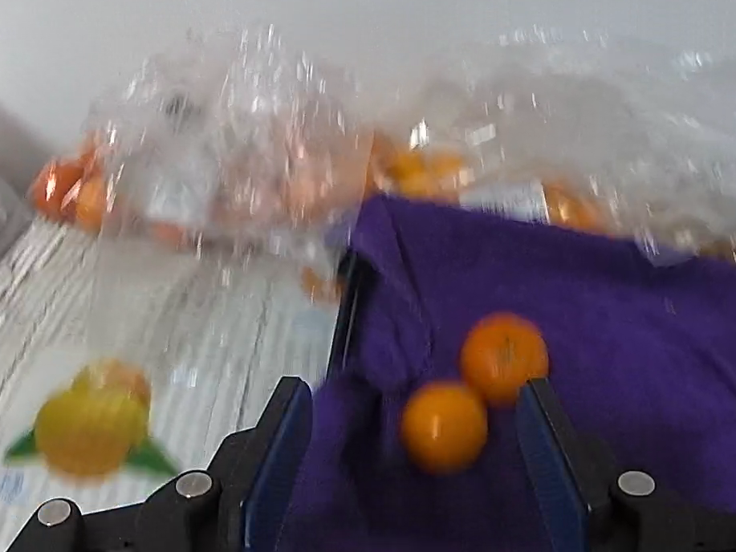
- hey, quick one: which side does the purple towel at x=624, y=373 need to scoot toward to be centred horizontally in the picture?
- left
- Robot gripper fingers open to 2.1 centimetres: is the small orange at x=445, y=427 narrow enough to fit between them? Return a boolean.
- false
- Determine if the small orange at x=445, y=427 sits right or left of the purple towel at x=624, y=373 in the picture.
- left
